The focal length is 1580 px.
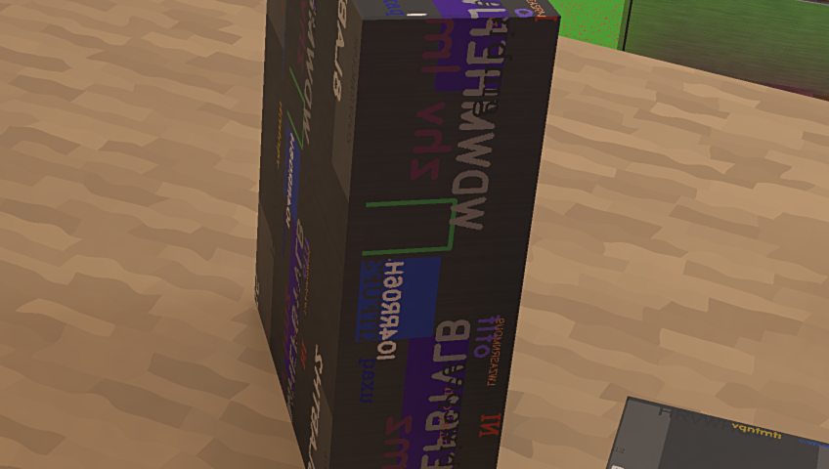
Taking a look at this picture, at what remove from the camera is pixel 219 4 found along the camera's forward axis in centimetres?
98.9

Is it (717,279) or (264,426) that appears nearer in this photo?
(264,426)

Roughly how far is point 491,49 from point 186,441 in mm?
217

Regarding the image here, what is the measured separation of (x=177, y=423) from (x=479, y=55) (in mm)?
218

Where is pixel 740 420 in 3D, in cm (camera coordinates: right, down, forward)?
(13.5, 7.7, 65.7)

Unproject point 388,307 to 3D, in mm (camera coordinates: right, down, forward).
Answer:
(-9, 24, 530)

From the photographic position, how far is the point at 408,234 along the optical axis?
51.7 cm

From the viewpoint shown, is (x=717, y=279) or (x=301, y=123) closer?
(x=301, y=123)

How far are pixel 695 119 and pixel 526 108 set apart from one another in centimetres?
42.0

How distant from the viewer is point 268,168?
0.650 m

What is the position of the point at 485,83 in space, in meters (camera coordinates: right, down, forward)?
(0.022, -0.047, 0.495)

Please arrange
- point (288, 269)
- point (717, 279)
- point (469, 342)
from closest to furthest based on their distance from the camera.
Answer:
point (469, 342), point (288, 269), point (717, 279)

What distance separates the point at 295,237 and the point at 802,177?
14.22 inches

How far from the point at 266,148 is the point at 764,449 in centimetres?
24.4

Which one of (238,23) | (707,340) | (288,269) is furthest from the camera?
(238,23)

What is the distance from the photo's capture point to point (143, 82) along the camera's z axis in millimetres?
884

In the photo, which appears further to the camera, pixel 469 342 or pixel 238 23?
pixel 238 23

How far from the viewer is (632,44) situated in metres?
2.443

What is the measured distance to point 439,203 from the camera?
1.686ft

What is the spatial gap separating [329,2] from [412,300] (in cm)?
10.3

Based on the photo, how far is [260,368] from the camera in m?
0.660

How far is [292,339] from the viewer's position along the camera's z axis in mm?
616

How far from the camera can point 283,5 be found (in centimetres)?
59.6
